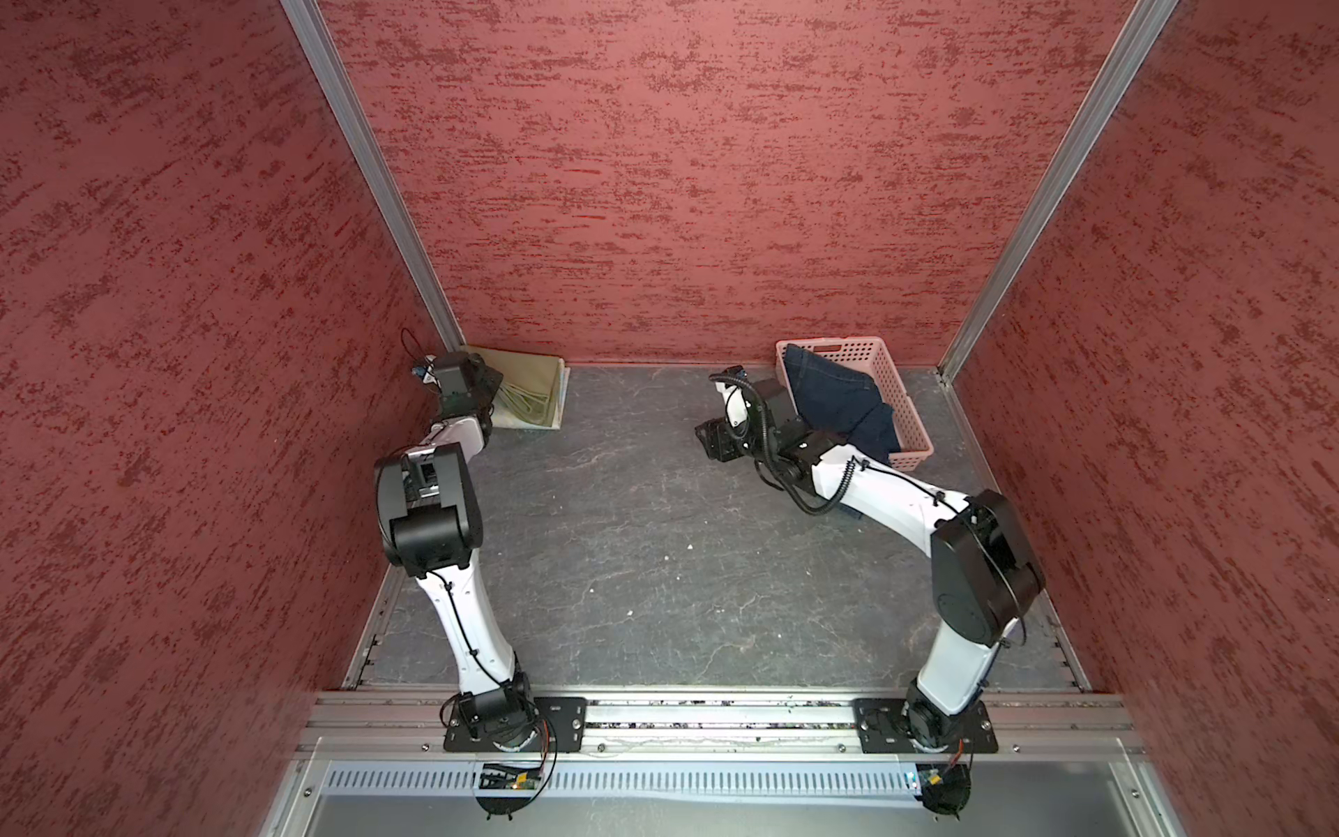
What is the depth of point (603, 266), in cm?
105.0
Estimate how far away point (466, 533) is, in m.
0.566
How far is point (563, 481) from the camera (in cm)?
103.4
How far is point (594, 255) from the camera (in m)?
1.032
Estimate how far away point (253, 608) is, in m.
0.656
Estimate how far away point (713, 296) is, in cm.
111.0
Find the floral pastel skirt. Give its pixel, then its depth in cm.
(566, 372), 121.8 cm
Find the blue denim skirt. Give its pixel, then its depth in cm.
(823, 384), 117.4 cm
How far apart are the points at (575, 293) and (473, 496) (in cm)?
62.6
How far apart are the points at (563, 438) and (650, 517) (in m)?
0.275
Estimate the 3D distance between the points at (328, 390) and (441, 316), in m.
0.377
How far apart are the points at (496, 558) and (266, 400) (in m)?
0.432
